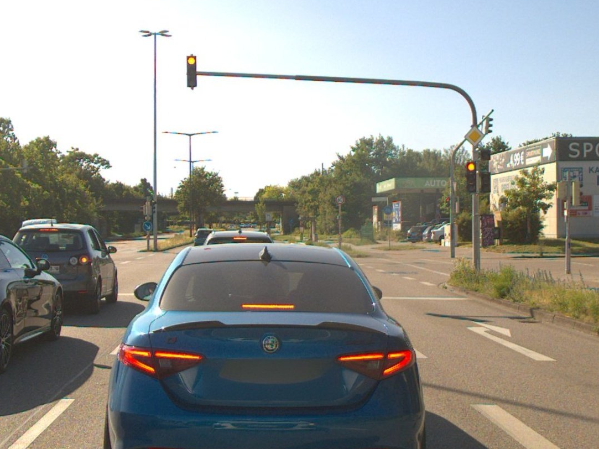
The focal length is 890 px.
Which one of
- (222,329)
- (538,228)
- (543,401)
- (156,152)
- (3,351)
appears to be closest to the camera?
(222,329)

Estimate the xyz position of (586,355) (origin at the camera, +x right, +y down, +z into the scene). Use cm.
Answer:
(368, 161, 1160)

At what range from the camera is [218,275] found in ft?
17.0

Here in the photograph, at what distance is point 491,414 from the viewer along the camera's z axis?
7762 mm

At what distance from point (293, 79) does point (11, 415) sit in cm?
1854

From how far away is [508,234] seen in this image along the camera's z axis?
183 feet

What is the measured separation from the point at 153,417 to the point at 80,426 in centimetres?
250

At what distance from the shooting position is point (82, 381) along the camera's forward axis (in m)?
8.90

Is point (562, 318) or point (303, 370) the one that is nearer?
point (303, 370)

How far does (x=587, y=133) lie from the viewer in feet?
185

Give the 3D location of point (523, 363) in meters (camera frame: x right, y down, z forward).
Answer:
(2.69, 1.59, 10.83)

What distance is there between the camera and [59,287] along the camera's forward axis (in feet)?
40.8

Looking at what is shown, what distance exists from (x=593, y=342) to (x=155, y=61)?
51625 millimetres

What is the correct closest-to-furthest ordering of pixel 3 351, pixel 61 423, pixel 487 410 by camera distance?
pixel 61 423
pixel 487 410
pixel 3 351

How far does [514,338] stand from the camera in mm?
13452

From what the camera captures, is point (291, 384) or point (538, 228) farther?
point (538, 228)

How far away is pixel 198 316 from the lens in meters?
4.73

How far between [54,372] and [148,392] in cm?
526

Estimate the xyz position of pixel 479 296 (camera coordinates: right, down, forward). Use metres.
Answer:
(4.24, 1.61, 21.20)

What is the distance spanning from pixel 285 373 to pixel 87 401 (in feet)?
12.4

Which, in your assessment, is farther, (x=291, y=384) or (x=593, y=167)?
(x=593, y=167)

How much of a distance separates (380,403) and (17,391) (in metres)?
4.91

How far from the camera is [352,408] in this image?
4583mm
